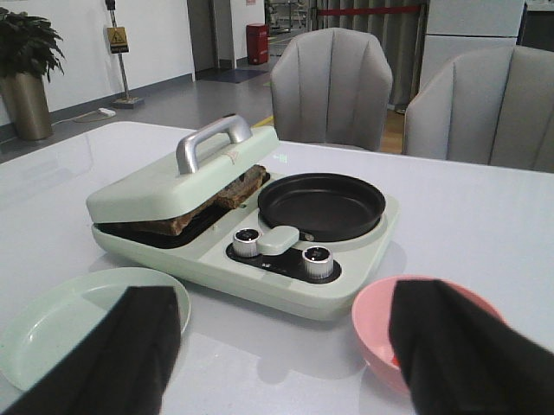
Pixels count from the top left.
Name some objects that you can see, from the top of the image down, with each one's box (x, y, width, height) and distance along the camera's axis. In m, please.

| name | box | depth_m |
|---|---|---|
| grey upholstered chair | [271, 28, 121, 122] | 1.786 |
| grey upholstered chair | [404, 46, 150, 126] | 1.213 |
| light green breakfast maker | [87, 116, 312, 204] | 0.446 |
| black frying pan | [258, 173, 127, 69] | 0.577 |
| light green plate | [0, 267, 190, 124] | 0.464 |
| pink bowl | [351, 275, 152, 119] | 0.410 |

